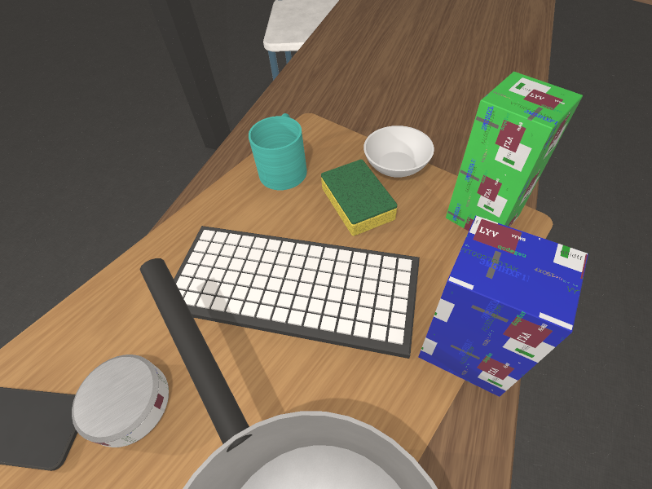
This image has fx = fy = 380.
Input: In three-dimensional space, how far apart are the mug seen at (280, 160) and the box seen at (509, 148)?
(A) 14cm
(B) 29cm
(C) 131cm
(D) 62cm
Output: B
Input: If I drew a straight line from the bowl seen at (398, 151) to the keyboard seen at (302, 289), how long would it be?
(A) 62cm
(B) 30cm
Output: B
Input: For this image, determine the depth of the keyboard seen at (302, 289).
(A) 46cm
(B) 21cm
Output: A
Input: Tell me the distance from the camera to the bowl seen at (398, 151).
(A) 42cm
(B) 62cm
(C) 90cm
Output: B
Input: Which one is closer up, the box seen at (509, 148) or the mug seen at (280, 160)?
(A) the box
(B) the mug
Output: A
Input: Taking depth into account, what's the distance between the surface at (367, 298) and the surface at (11, 212)?
(A) 184cm
(B) 377cm
Output: A
Input: Which of the surface at (63, 261) and the surface at (39, 145) is at the greater distance from the camera?
(A) the surface at (39, 145)
(B) the surface at (63, 261)
Output: A
